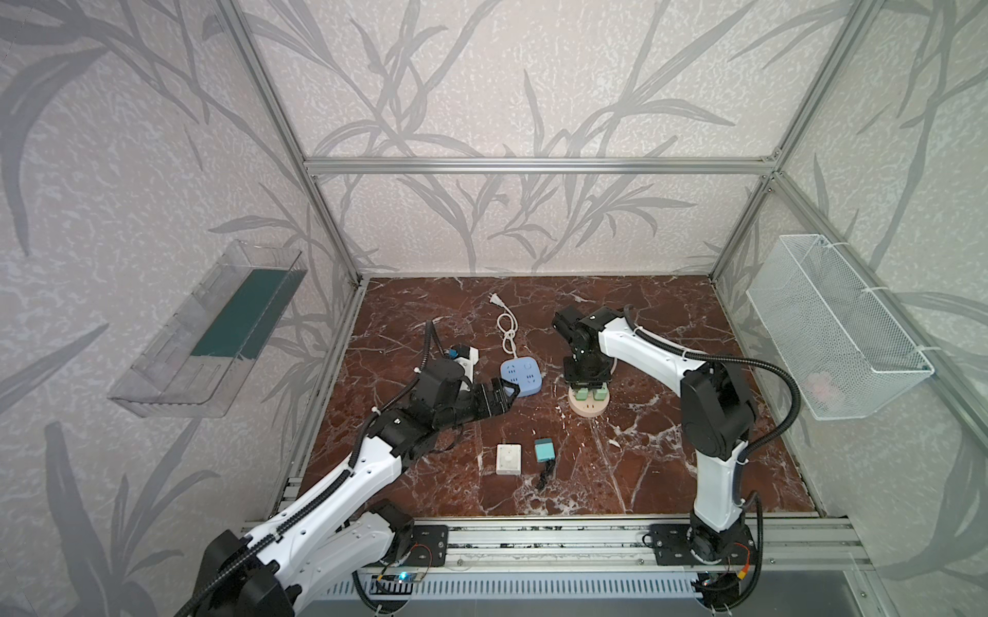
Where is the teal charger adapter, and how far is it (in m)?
(544, 447), 0.869 m
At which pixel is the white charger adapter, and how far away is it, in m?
(509, 457), 0.840 m
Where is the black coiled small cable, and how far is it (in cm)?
(550, 466), 84.1 cm
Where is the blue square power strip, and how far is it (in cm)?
(526, 372), 97.8 cm
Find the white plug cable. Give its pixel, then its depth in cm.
(507, 323), 111.3 cm
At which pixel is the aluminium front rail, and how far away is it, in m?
(795, 544), 0.768 m
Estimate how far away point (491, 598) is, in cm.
70.4
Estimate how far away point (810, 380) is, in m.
0.768
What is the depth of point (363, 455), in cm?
51.8
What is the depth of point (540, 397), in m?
0.968
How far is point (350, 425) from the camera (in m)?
0.918
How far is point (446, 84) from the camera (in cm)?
84.1
